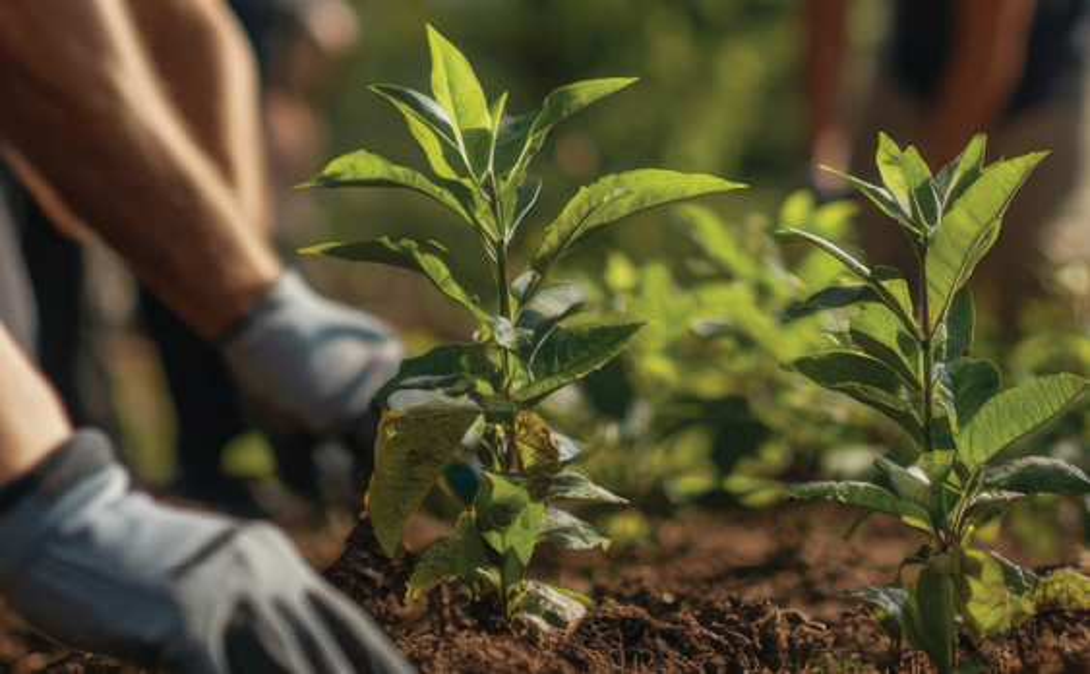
Q: How far from the camera would you say the wilted leaf seen at [413, 461] is?
A) 32 centimetres B) 127 centimetres C) 81 centimetres D) 51 centimetres
A: C
Q: Looking at this photo, what's the depth of the green leaf seen at [616, 208]?
A) 82 centimetres B) 38 centimetres
A: A
Q: how far away is the young plant seen at [502, 347] from the camera in this shot
A) 45 centimetres B) 83 centimetres
A: B
